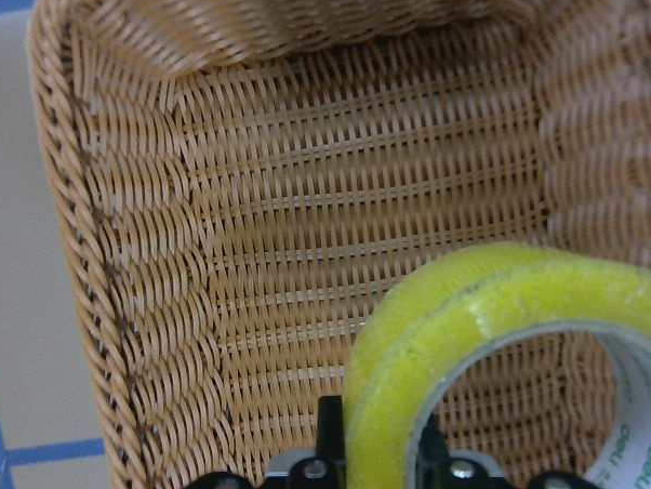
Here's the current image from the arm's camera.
How far away does point 181,339 sit from the point where this was shot? Measure in centimeters. Reply in plain English.
Approximately 25.8 centimetres.
What's the range from the camera to point 257,248? Measure in centimeters. Reply in plain English.
I'd estimate 27.2 centimetres.
Need to know the nearer one: point 130,282 or point 81,348. Reply in plain English.
Should be point 130,282.
From the camera, how far is point 135,65? Measure in centimeters. Reply in plain English.
About 24.0 centimetres.
Determine the distance from point 135,65 to point 257,248. Measure in centimeters. Reply in plain English.
Around 10.7 centimetres, point to point.
Is the camera more than 19 centimetres away from point 290,285? True or false?
true
